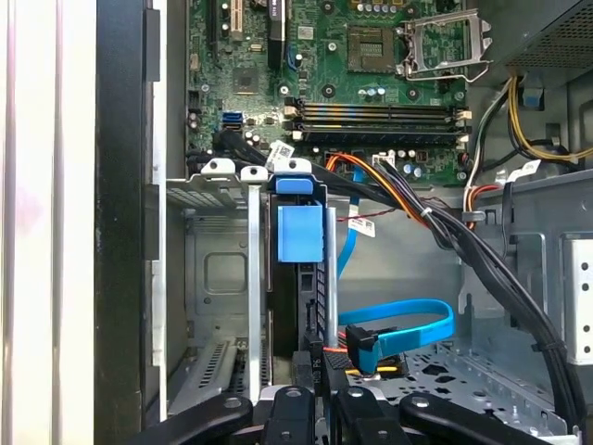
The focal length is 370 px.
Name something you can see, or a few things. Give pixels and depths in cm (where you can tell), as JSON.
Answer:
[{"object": "disk", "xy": [298, 233], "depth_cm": 17.0}, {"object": "blue data cable", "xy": [398, 324]}, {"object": "grey metal drive cage", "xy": [223, 185], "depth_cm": 19.3}]

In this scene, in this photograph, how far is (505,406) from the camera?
218 mm

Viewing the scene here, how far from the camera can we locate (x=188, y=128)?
304 mm

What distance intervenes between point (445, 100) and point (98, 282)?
12.24 inches

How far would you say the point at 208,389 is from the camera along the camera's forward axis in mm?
205

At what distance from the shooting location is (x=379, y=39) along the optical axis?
12.68 inches

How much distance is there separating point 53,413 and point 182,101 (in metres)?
0.281

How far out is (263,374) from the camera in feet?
0.563

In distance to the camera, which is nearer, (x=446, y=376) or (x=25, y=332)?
(x=446, y=376)

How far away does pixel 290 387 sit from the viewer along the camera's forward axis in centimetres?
12.0

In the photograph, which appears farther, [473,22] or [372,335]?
[473,22]

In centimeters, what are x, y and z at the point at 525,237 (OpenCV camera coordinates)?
(16.3, 0.7, 25.6)

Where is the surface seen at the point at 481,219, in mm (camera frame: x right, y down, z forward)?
(149, -7, 292)

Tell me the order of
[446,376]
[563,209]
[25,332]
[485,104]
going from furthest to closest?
[485,104] > [25,332] > [446,376] > [563,209]

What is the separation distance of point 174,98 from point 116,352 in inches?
7.04

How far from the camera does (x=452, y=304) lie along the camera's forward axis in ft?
1.109

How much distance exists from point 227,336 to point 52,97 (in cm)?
25.8

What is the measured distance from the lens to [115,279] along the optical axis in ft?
0.482
